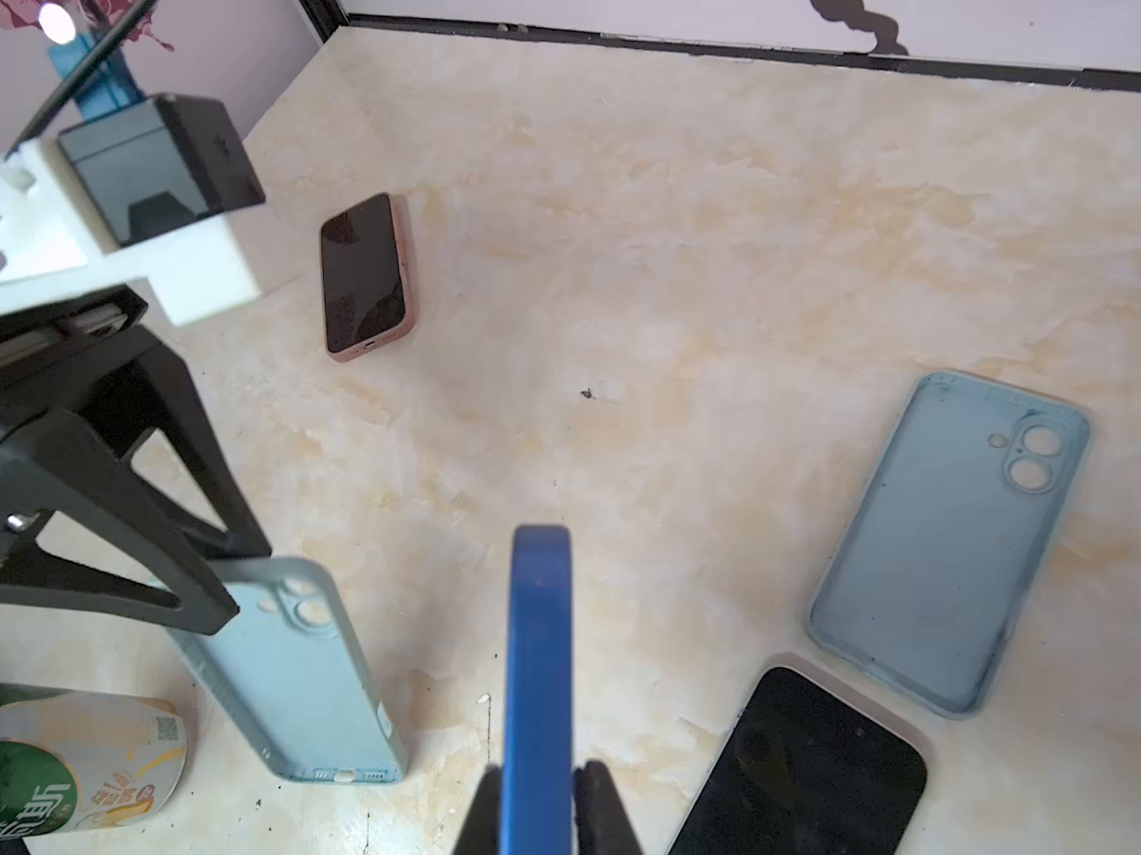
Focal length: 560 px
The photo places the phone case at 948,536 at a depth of 0.26 meters.
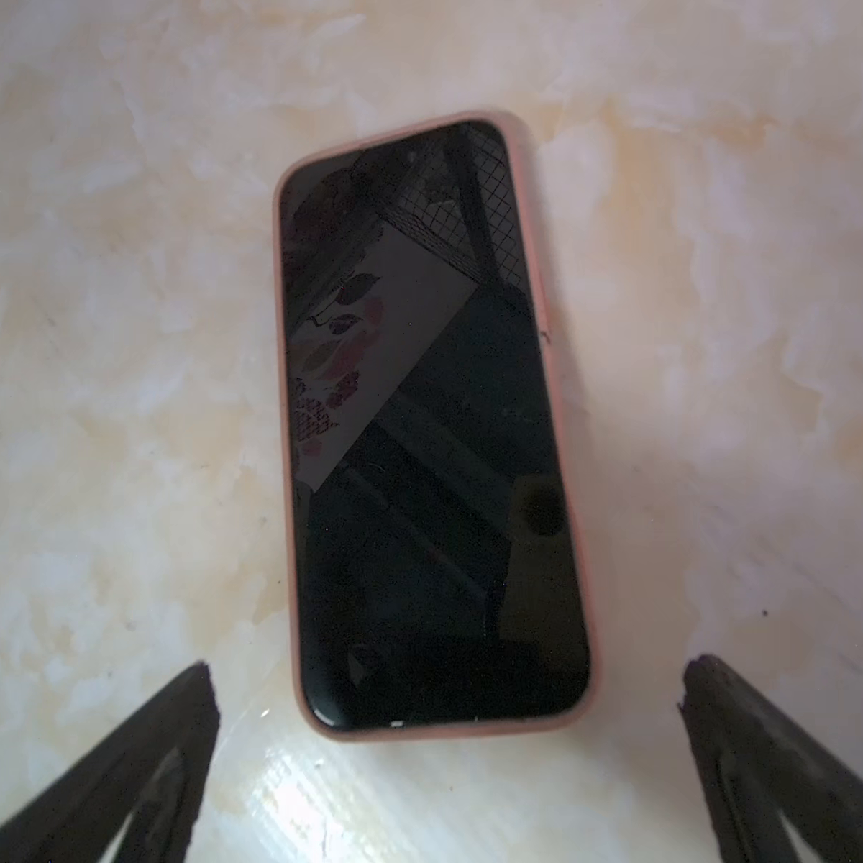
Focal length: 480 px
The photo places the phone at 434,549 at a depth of 0.12 meters.
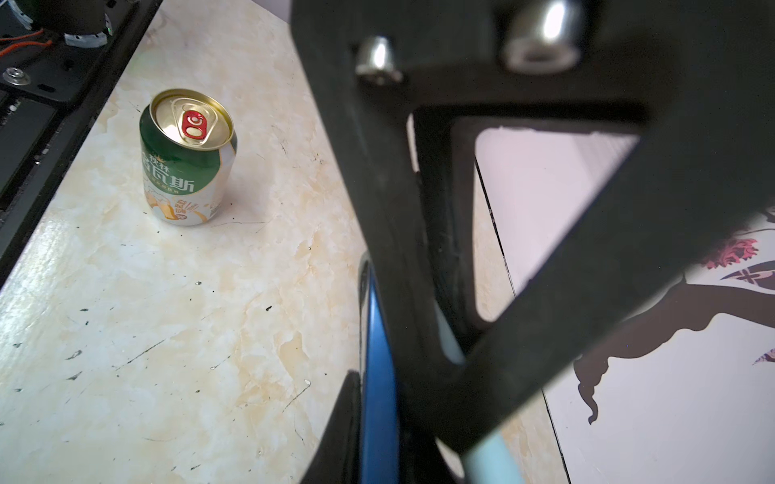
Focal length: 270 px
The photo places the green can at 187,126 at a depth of 0.20 meters.
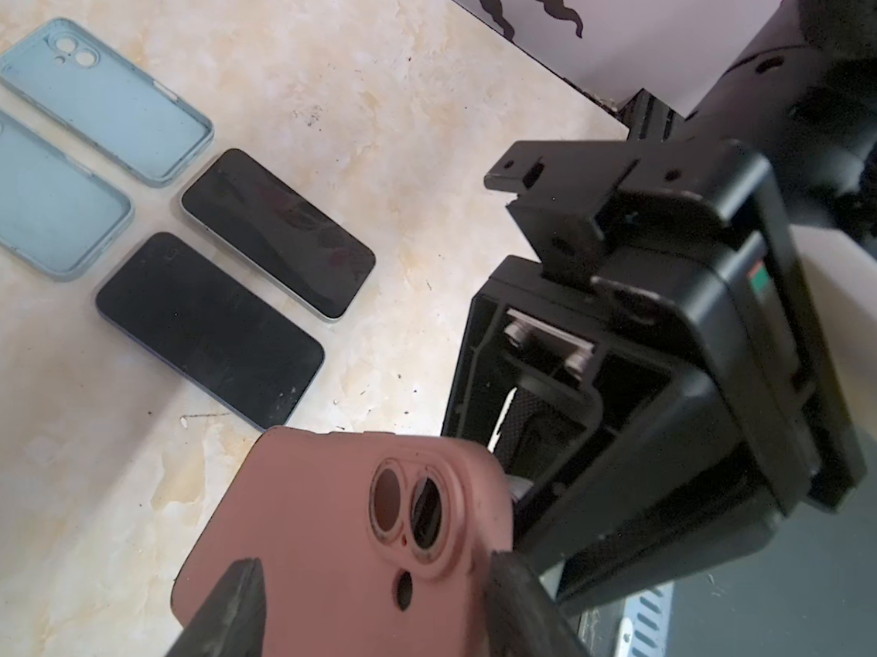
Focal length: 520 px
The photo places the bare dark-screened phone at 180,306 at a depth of 0.36 meters.
